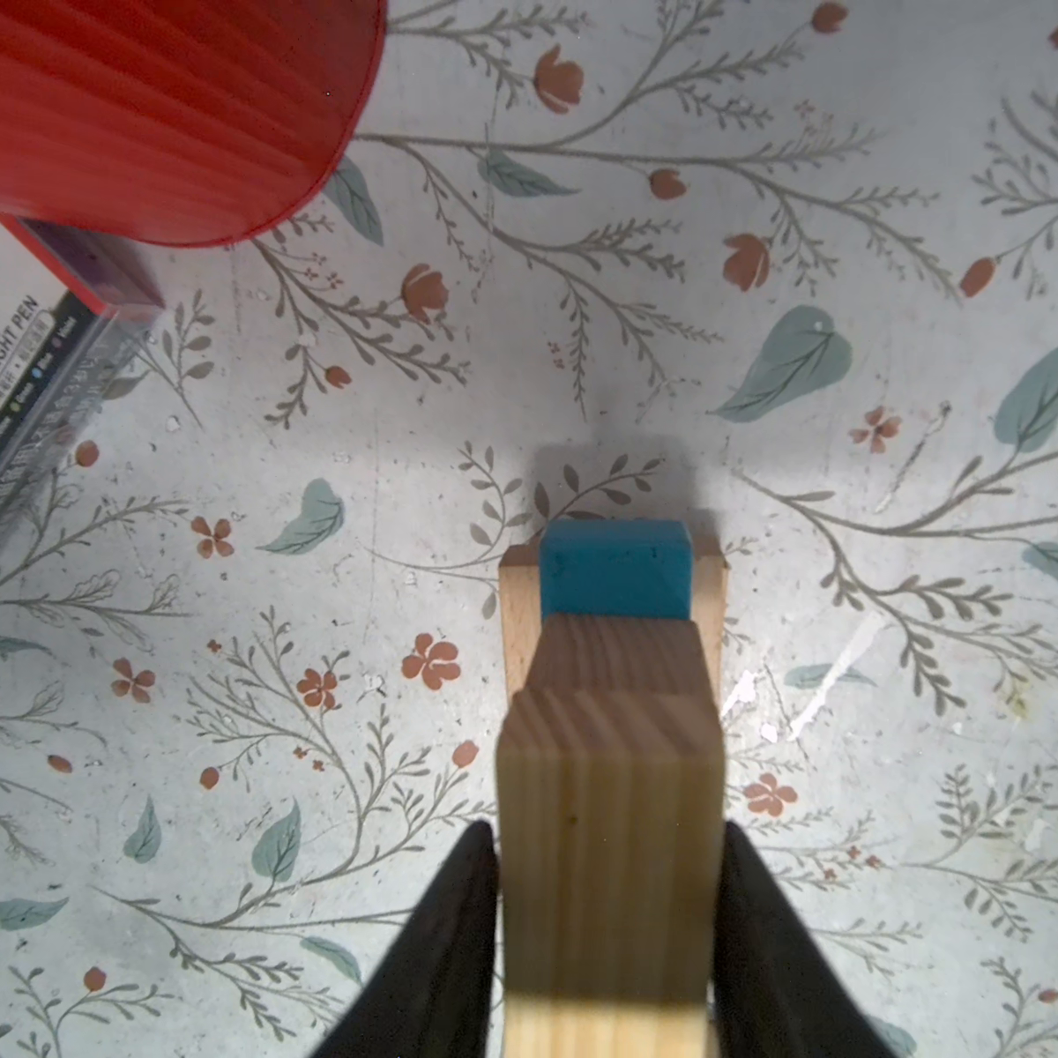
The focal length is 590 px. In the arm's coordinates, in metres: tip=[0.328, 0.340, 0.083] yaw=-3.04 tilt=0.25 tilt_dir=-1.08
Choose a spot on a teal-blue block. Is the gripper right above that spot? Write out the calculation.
Teal-blue block: at (614, 567)
Where the gripper would land: (598, 855)
Offset right in the image: about 0.001 m
Offset up in the image: about 0.036 m
Image right, in the arm's axes = (cos(yaw), sin(yaw)) = (cos(-3.04), sin(-3.04)) = (-0.995, -0.101)
Image up, in the arm's axes = (-sin(yaw), cos(yaw)) = (0.101, -0.995)
Move = offset right * image right + offset up * image up = 0.001 * (-0.995, -0.101) + 0.036 * (0.101, -0.995) = (0.003, -0.036) m
Goal = tip + move = (0.328, 0.340) + (0.003, -0.036) = (0.331, 0.304) m
Distance to move = sqrt(0.003^2 + (-0.036)^2) = 0.036 m
Lined up (within 0.02 m)? 0.036 >= 0.02, so no
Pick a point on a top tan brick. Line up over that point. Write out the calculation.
Top tan brick: at (609, 796)
Where the gripper would land: (598, 855)
Offset right in the image: about 0.003 m
Offset up in the image: about 0.021 m
Image right, in the arm's axes = (cos(yaw), sin(yaw)) = (cos(-3.04), sin(-3.04)) = (-0.995, -0.101)
Image up, in the arm's axes = (-sin(yaw), cos(yaw)) = (0.101, -0.995)
Move = offset right * image right + offset up * image up = 0.003 * (-0.995, -0.101) + 0.021 * (0.101, -0.995) = (-0.001, -0.021) m
Goal = tip + move = (0.328, 0.340) + (-0.001, -0.021) = (0.327, 0.319) m
Distance to move = sqrt((-0.001)^2 + (-0.021)^2) = 0.021 m
Lined up before moving (within 0.02 m)? 0.021 >= 0.02, so no
